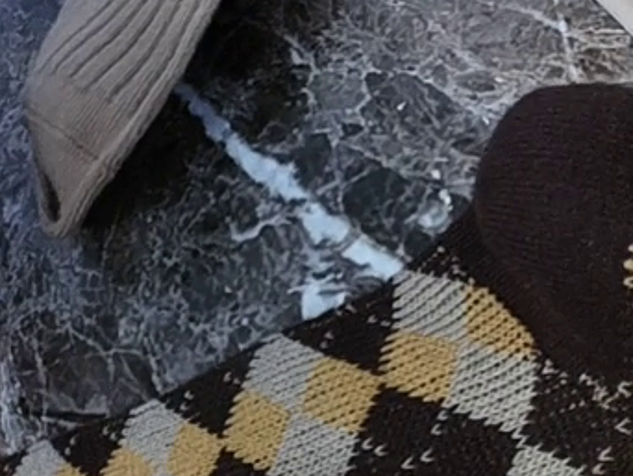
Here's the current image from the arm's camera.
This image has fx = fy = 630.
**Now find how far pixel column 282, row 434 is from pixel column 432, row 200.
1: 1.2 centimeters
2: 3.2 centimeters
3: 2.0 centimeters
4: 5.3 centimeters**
4

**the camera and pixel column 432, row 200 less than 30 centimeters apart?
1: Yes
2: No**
1

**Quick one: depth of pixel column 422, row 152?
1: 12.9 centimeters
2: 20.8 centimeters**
1

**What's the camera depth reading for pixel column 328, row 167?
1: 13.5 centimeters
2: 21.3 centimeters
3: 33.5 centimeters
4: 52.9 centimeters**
1

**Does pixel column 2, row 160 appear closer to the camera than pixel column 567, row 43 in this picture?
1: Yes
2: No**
2

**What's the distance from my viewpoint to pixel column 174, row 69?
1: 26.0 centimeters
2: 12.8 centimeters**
2

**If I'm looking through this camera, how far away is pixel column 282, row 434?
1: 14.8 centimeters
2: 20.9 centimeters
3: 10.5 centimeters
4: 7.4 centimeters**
3

